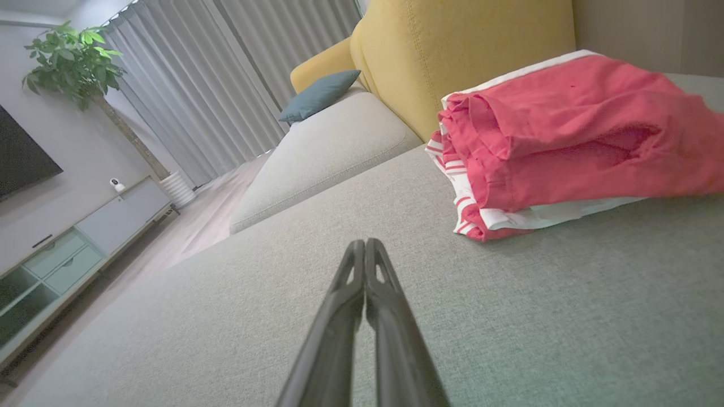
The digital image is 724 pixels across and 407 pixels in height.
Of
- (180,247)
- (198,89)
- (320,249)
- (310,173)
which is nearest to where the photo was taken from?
(320,249)

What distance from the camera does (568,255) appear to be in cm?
18.2

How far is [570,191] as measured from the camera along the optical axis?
0.172m

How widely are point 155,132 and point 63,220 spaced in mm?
1906

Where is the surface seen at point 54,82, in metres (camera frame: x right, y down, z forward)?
(-2.843, -1.331, 2.395)

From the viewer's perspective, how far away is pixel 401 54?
1.831 ft

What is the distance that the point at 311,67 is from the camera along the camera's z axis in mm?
2638

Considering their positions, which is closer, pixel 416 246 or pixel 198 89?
pixel 416 246

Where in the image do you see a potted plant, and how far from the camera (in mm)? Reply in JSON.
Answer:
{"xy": [73, 61], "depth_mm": 2410}

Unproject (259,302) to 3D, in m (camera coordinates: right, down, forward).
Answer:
(-0.106, 0.079, 0.285)

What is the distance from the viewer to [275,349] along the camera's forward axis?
0.749 feet

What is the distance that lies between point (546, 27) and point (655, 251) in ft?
1.685

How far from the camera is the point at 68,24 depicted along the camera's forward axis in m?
2.728

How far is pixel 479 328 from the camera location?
17.3cm

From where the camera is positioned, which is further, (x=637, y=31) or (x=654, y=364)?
(x=637, y=31)

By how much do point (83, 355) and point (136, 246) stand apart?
294.3cm

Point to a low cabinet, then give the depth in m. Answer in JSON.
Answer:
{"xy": [73, 243], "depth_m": 1.895}

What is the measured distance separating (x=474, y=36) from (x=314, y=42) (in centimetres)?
342.4

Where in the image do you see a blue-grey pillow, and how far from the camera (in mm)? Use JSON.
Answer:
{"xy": [319, 94], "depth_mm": 1649}

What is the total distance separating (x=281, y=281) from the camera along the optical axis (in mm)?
295
